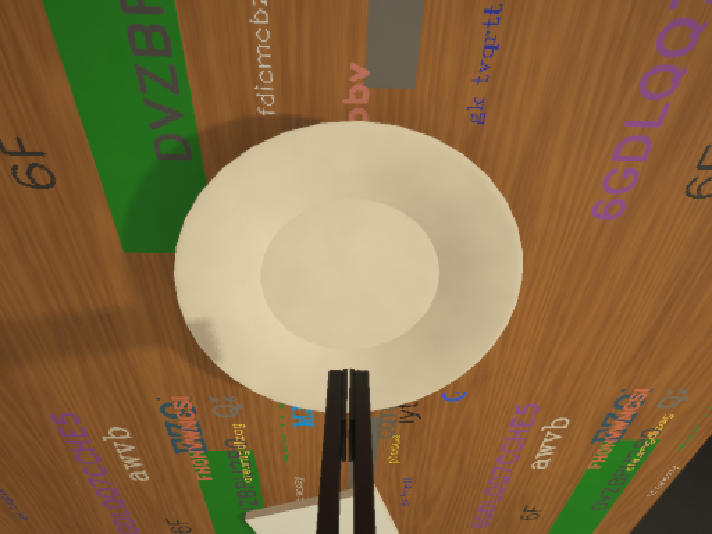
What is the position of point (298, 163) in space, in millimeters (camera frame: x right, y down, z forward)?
(-21, -38, 137)

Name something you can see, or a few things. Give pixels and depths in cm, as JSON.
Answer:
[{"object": "plate", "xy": [348, 264], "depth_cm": 17.2}]

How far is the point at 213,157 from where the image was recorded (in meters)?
0.148

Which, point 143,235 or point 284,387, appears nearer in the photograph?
point 143,235

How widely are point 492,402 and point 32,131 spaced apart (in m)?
0.266

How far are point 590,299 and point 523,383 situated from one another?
0.214 feet

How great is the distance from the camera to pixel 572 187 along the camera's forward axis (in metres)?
0.162

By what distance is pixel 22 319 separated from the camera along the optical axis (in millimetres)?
184

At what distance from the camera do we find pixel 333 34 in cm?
12.9

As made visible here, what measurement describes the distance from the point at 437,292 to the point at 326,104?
0.326ft

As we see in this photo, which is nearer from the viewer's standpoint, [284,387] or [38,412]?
[284,387]

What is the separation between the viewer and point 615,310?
0.655ft

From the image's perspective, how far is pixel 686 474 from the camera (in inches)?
59.29

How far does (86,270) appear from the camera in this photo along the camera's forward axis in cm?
17.1

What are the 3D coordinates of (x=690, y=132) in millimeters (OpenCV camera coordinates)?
(138, -55, 153)

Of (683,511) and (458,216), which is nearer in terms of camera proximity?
(458,216)

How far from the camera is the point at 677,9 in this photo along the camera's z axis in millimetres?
130

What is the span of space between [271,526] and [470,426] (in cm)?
17.5
